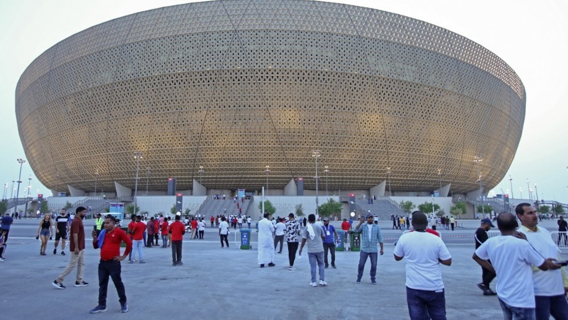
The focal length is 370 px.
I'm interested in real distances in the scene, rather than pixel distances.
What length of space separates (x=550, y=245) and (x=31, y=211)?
65703mm

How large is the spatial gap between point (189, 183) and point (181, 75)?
13837mm

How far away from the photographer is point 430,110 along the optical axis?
45951 millimetres

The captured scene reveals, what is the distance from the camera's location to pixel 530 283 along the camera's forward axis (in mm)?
2933

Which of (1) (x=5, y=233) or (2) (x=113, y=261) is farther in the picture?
(1) (x=5, y=233)

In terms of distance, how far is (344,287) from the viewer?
21.4 ft

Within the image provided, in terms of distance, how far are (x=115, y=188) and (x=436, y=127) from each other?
43.4 meters

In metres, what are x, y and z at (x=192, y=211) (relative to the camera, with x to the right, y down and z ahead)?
(-10.86, 6.06, 43.36)

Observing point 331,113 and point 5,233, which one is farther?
point 331,113

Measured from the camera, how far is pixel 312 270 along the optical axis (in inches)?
261

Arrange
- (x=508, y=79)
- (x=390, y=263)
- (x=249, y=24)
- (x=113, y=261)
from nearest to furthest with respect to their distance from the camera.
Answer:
(x=113, y=261)
(x=390, y=263)
(x=249, y=24)
(x=508, y=79)

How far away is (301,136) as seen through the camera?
1667 inches

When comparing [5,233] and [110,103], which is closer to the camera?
[5,233]

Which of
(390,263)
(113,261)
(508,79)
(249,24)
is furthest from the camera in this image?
(508,79)

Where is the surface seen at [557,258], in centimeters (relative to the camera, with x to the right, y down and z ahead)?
(233, 84, 319)

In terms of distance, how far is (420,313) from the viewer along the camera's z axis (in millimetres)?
3294

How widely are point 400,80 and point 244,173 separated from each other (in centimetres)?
2163

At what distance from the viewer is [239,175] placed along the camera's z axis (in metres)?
45.2

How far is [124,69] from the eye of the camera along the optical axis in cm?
4339

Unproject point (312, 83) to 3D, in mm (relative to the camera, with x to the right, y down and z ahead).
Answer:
(3210, -8608, 41176)

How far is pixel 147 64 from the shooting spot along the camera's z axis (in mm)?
42291

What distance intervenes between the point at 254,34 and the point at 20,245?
106ft

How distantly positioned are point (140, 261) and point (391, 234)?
638 inches
